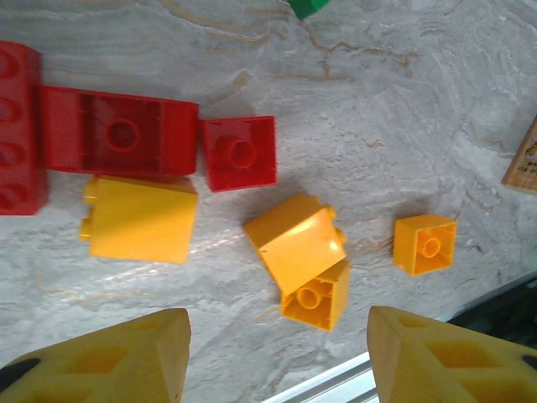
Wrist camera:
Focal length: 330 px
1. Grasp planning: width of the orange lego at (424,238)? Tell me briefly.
3.7 cm wide.
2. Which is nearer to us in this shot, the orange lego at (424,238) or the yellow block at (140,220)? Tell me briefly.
Going with the yellow block.
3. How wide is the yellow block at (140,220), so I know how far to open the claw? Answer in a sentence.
That'd be about 4.0 cm.
